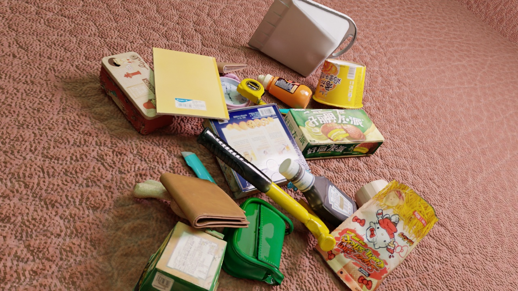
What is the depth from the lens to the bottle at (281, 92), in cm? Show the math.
Edge pixels: (256, 79), (311, 97)
Physical span across the view ≈ 15.1 cm
Span in pixels = sqrt((311 - 256)^2 + (97 - 79)^2) = 58 px
Focal length ≈ 370 px
Depth = focal length * physical span / span in pixels = 370 * 15.1 / 58 = 96.3 cm
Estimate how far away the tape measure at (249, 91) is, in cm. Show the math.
Edge pixels: (237, 85), (266, 103)
Physical span across the view ≈ 7.7 cm
Span in pixels = sqrt((266 - 237)^2 + (103 - 85)^2) = 34 px
Depth = focal length * physical span / span in pixels = 370 * 7.7 / 34 = 83.8 cm
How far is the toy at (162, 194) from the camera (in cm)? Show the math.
Edge pixels: (132, 194), (187, 219)
Physical span across the view ≈ 10.3 cm
Span in pixels = sqrt((187 - 132)^2 + (219 - 194)^2) = 60 px
Depth = focal length * physical span / span in pixels = 370 * 10.3 / 60 = 63.5 cm
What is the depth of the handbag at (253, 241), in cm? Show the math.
Edge pixels: (260, 198), (245, 278)
Physical span across the view ≈ 14.1 cm
Span in pixels = sqrt((260 - 245)^2 + (278 - 198)^2) = 81 px
Depth = focal length * physical span / span in pixels = 370 * 14.1 / 81 = 64.4 cm
